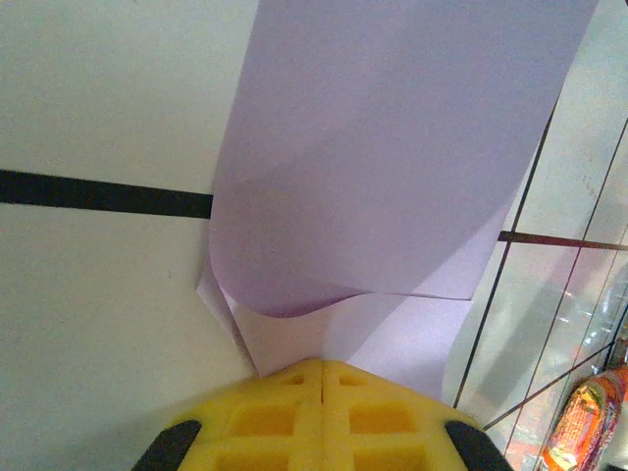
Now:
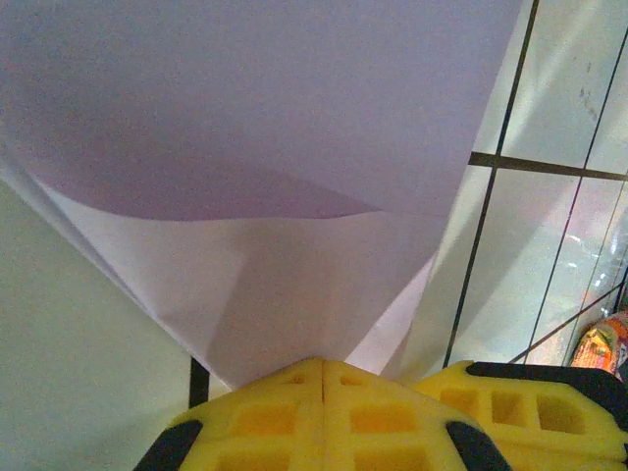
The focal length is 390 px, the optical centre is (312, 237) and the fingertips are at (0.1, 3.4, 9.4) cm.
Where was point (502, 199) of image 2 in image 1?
[514, 266]
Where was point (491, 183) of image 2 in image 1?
[505, 254]
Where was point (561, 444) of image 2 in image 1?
out of view
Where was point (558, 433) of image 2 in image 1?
out of view
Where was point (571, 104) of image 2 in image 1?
[575, 188]
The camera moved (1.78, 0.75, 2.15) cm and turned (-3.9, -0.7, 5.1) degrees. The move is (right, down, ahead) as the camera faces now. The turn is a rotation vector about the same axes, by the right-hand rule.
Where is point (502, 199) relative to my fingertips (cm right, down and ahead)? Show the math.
Match in image 1: (514, 266)
Lens distortion: small
Corrected for the turn = (514, 266) rotated by (3.9, 0.7, -5.1) degrees = (520, 221)
Parallax in y = 221 - 199 = 22 px
Pixels from centre = 221 - 237 = -16 px
Depth = (focal length * move down - pixels from centre * move ahead) / parallax = (390 * 0.75 - (-16) * 2.15) / 22 = (292.5 - (-34.4)) / 22 = 326.9 / 22 = 14.9 cm
Right of the camera = (x - centre x) * depth / focal length = (502 - 312) * 14.9 / 390 = 7.3 cm
Down from the camera = (y - centre y) * depth / focal length = (199 - 237) * 14.9 / 390 = -1.5 cm
Offset = (right, down, depth) - fingertips = (7.3, -1.5, 14.9) - (0.1, 3.4, 9.4) = (7.2, -4.9, 5.5) cm
Would the fingertips close on that exact spot? no
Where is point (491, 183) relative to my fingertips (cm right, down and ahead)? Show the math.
Match in image 1: (505, 254)
Lens distortion: small
Corrected for the turn = (505, 254) rotated by (3.9, 0.7, -5.1) degrees = (511, 210)
Parallax in y = 210 - 183 = 27 px
Pixels from centre = 210 - 237 = -27 px
Depth = (focal length * move down - pixels from centre * move ahead) / parallax = (390 * 0.75 - (-27) * 2.15) / 27 = (292.5 - (-58.05)) / 27 = 350.55 / 27 = 13.0 cm
Right of the camera = (x - centre x) * depth / focal length = (491 - 312) * 13.0 / 390 = 6.0 cm
Down from the camera = (y - centre y) * depth / focal length = (183 - 237) * 13.0 / 390 = -1.8 cm
Offset = (right, down, depth) - fingertips = (6.0, -1.8, 13.0) - (0.1, 3.4, 9.4) = (5.9, -5.2, 3.6) cm
Would the fingertips close on that exact spot? no
